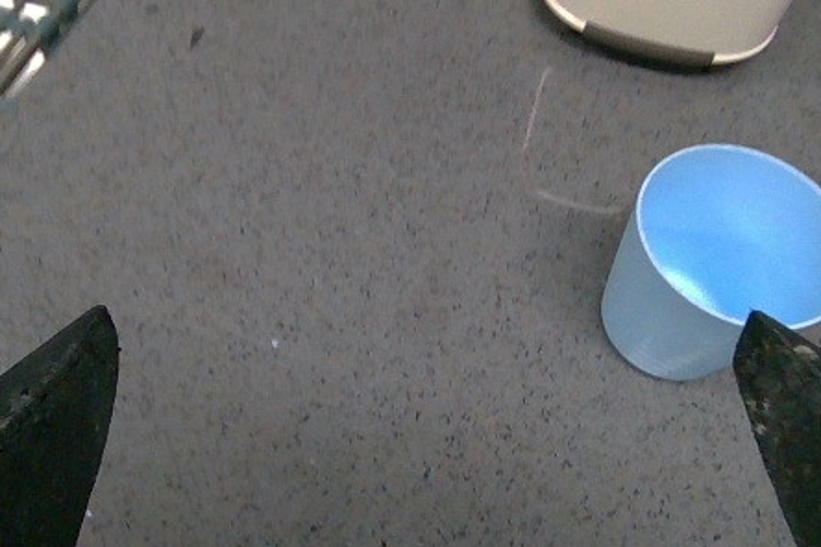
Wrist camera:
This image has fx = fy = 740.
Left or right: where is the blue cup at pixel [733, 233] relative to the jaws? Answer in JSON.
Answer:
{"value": "right"}
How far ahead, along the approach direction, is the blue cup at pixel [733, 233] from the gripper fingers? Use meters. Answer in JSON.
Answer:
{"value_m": 0.185}
